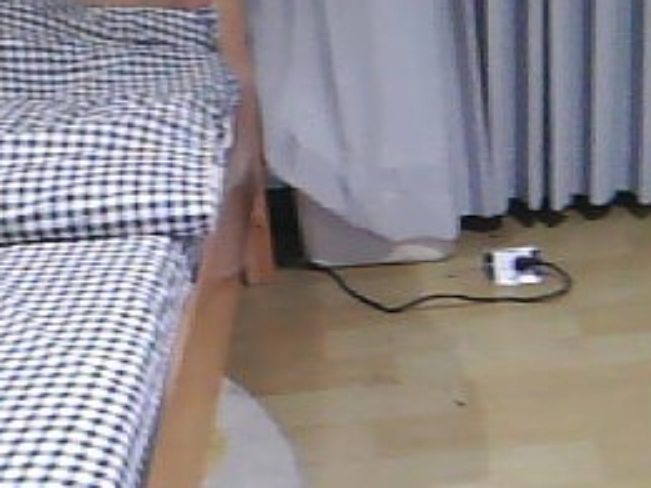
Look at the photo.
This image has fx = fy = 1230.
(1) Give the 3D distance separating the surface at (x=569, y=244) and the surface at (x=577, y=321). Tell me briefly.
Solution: roughly 0.37 m
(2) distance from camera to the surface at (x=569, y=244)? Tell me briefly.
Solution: 2.54 m or so.
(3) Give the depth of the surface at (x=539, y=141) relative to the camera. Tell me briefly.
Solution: Looks like 2.60 m.
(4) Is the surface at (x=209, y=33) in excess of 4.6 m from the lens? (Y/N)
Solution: N.
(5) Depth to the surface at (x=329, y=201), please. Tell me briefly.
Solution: About 2.39 m.
